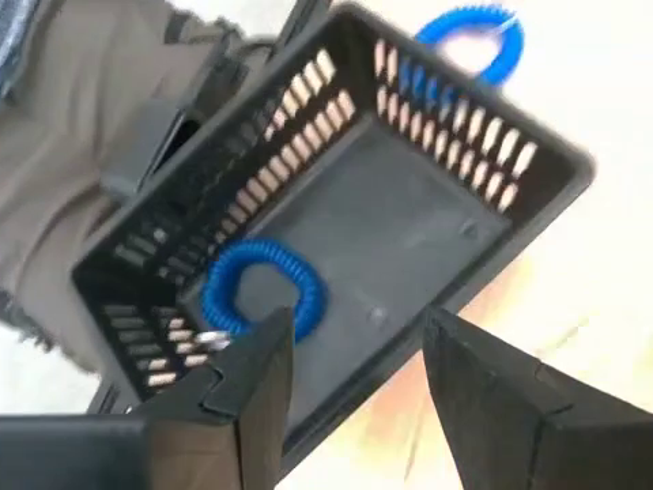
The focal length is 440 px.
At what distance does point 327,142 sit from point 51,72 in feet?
1.64

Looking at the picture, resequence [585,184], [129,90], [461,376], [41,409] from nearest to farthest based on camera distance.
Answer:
[461,376] < [585,184] < [129,90] < [41,409]

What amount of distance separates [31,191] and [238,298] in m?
0.45

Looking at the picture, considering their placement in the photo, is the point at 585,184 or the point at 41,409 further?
the point at 41,409

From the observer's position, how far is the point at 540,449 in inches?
2.42

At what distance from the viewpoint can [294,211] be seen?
8.08 inches

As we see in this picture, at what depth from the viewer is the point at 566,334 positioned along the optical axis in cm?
16.0

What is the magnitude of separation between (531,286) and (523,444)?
0.376ft

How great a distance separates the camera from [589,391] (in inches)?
2.59

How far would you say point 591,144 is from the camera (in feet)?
0.58

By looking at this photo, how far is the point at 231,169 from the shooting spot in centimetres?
18.3

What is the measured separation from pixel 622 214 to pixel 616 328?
0.143ft

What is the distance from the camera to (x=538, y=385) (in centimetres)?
6.7

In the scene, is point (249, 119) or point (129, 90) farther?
point (129, 90)

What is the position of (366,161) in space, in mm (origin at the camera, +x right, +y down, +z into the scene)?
(18, -38, 202)

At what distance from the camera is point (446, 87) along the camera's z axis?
15.0cm

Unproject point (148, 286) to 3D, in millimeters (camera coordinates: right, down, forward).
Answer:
(-77, 18, 190)

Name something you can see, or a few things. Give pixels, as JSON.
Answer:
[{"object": "blue coiled band", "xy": [260, 285]}]
